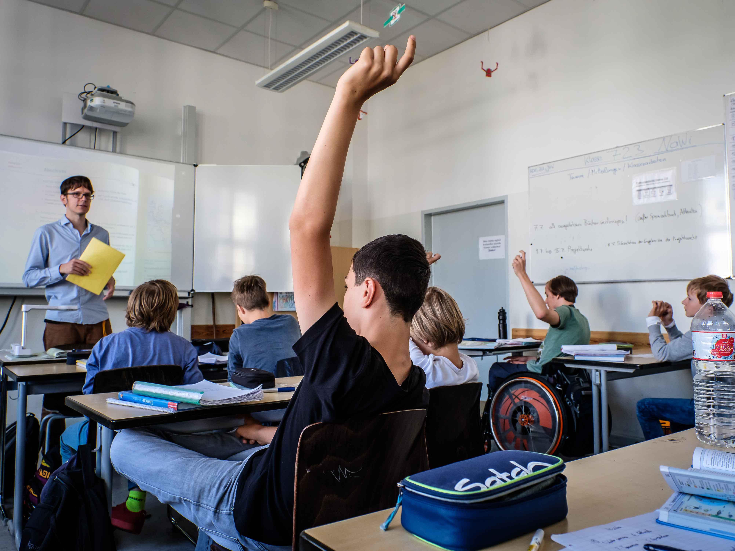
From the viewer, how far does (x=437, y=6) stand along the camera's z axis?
449 cm

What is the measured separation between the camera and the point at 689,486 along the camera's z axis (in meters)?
0.71

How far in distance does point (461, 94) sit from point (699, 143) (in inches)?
87.3

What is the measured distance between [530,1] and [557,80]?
2.35 feet

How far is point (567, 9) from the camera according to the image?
169 inches

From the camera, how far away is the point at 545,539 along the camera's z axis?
625 mm

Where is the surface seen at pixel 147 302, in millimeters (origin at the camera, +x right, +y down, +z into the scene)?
(-870, 108, 2090)

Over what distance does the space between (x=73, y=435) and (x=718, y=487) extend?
2.25 metres

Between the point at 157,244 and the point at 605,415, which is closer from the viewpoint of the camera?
the point at 605,415

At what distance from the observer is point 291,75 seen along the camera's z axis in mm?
4342

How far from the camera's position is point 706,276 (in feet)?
9.87

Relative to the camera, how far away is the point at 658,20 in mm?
3744

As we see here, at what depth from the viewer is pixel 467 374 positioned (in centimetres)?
181

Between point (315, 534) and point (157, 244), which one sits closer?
point (315, 534)

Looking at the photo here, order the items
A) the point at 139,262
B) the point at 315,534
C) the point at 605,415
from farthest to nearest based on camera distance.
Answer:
the point at 139,262, the point at 605,415, the point at 315,534

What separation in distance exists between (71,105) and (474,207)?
355 centimetres

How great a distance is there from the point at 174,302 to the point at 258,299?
0.47m

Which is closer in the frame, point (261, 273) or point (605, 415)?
point (605, 415)

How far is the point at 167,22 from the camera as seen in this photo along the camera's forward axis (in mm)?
4642

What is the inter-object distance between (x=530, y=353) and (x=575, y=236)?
1042mm

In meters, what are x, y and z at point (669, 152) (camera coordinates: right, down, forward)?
(2.07, -0.84, 3.66)

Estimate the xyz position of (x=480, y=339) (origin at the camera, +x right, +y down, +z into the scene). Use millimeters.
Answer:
(857, 483, 4035)

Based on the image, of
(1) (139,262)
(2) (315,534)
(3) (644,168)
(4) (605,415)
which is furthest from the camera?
(1) (139,262)
